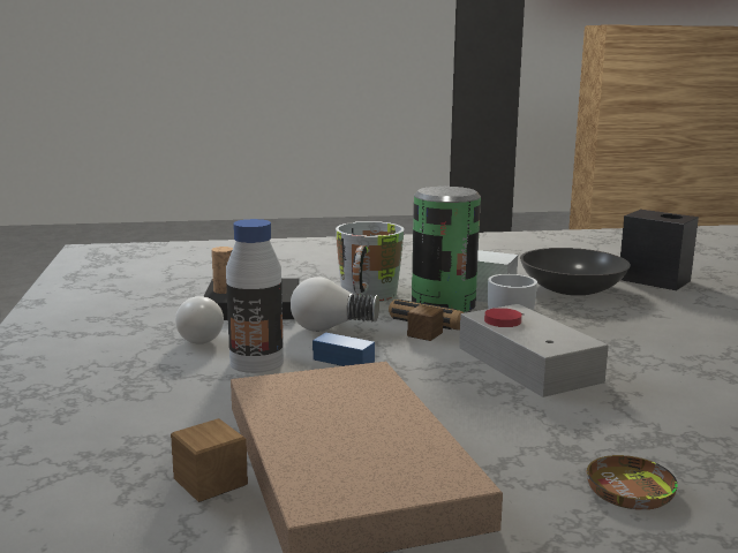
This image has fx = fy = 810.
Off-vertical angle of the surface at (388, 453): 90°
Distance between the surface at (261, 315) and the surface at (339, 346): 7.3 cm
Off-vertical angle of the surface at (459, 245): 0°
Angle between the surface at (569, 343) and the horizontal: 0°
